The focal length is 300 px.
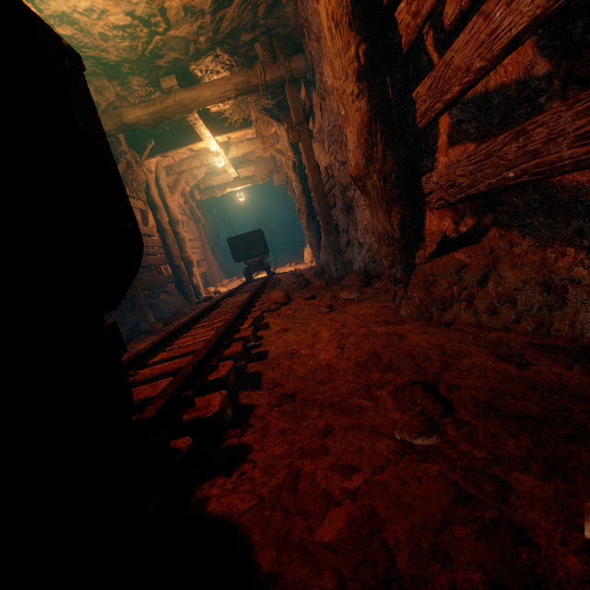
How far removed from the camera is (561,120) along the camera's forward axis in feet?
3.44

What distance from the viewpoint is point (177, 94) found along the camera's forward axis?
5156 mm

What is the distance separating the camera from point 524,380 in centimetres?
127

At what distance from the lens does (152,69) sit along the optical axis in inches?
198

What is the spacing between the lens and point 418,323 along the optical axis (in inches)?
84.4

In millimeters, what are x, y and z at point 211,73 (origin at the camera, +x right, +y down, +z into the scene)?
(-1679, -4462, 5938)

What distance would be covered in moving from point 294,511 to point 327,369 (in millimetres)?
1147

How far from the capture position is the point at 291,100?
546 cm

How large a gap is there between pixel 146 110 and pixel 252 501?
631cm

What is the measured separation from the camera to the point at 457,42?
145 cm

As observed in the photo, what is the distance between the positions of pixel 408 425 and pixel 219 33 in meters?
6.20

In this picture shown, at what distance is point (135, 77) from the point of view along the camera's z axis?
5.35 meters

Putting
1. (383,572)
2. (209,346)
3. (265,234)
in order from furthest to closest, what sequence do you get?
(265,234) > (209,346) > (383,572)

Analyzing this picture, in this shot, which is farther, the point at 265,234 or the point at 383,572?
the point at 265,234

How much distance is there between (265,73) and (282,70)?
29 centimetres

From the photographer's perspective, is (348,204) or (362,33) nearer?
(362,33)

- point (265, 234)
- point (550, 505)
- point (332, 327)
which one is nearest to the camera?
point (550, 505)

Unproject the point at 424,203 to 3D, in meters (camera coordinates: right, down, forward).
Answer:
(0.96, -0.68, 2.18)

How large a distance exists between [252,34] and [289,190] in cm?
656

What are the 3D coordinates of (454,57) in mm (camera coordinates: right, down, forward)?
(806, -1203, 1495)

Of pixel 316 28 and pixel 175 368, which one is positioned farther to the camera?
pixel 316 28

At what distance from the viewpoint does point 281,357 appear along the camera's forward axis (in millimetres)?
2340

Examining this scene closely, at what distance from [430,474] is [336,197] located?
682cm
